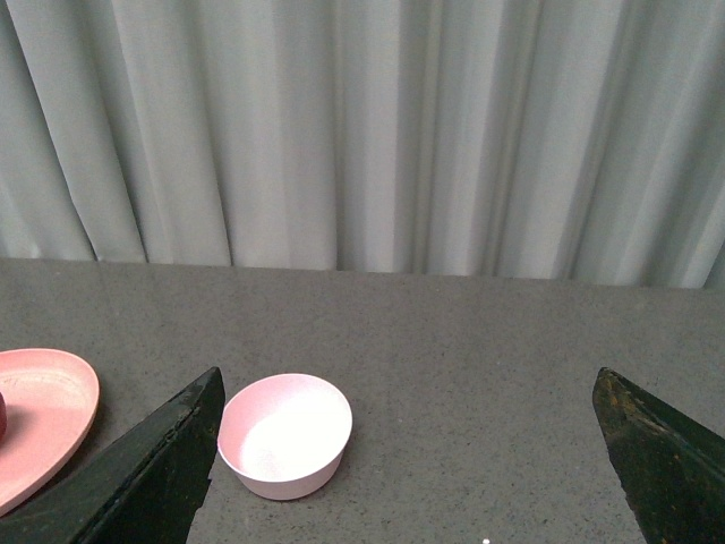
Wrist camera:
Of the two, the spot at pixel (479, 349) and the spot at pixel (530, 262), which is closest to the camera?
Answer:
Between the spot at pixel (479, 349) and the spot at pixel (530, 262), the one more in the foreground is the spot at pixel (479, 349).
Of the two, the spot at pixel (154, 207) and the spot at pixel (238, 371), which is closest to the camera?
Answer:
Between the spot at pixel (154, 207) and the spot at pixel (238, 371), the one more in the foreground is the spot at pixel (238, 371).
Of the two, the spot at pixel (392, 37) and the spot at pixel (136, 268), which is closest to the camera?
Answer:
Between the spot at pixel (392, 37) and the spot at pixel (136, 268), the one more in the foreground is the spot at pixel (392, 37).
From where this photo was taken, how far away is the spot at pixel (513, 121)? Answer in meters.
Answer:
Relative to the camera, the spot at pixel (513, 121) sits at a depth of 0.643 metres.
